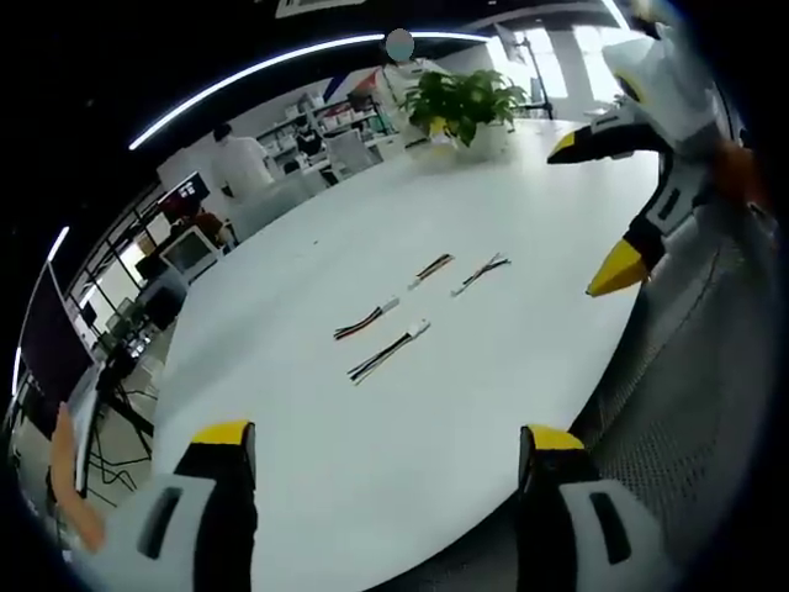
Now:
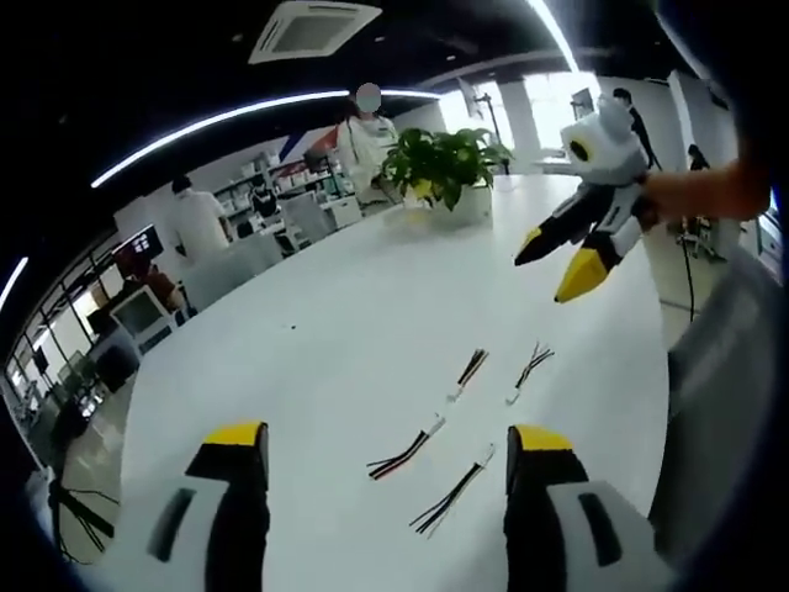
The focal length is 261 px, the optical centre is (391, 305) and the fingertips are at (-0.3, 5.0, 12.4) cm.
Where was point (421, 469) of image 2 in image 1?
[369, 334]
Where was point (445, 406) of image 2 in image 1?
[403, 292]
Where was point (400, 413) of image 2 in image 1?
[368, 293]
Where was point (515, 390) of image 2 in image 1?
[462, 285]
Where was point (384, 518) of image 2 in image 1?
[332, 367]
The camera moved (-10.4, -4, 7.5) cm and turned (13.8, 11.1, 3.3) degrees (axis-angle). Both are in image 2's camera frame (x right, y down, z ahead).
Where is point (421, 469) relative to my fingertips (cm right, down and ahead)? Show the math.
Match in image 1: (369, 334)
Lens distortion: large, but it has little effect on this depth
With the camera's turn undone = (369, 334) rotated by (-13.8, -11.1, -3.3) degrees = (317, 406)
Disparity in x = 317 - 421 = -104 px
Pixels from centre = 317 - 391 = -74 px
Depth = (focal length * move right - pixels from centre * move ahead) / disparity = (261 * (-10.4) - (-74) * 7.5) / (-104) = (-2714.4 - (-555)) / (-104) = -2159.4 / (-104) = 20.8 cm
Right of the camera: about 2.7 cm
Down from the camera: about 15.3 cm
Offset = (right, down, depth) - fingertips = (2.7, 15.3, 20.8) - (-0.3, 5.0, 12.4) = (3.0, 10.3, 8.4) cm
Between the fingers? no
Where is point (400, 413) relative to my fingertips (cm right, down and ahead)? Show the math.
Match in image 1: (368, 293)
Lens distortion: small
With the camera's turn undone = (368, 293) rotated by (-13.8, -11.1, -3.3) degrees = (315, 360)
Disparity in x = 315 - 400 = -85 px
Pixels from centre = 315 - 391 = -76 px
Depth = (focal length * move right - pixels from centre * move ahead) / disparity = (261 * (-10.4) - (-76) * 7.5) / (-85) = (-2714.4 - (-570)) / (-85) = -2144.4 / (-85) = 25.2 cm
Right of the camera: about 0.9 cm
Down from the camera: about 11.1 cm
Offset = (right, down, depth) - fingertips = (0.9, 11.1, 25.2) - (-0.3, 5.0, 12.4) = (1.2, 6.1, 12.8) cm
Between the fingers? no
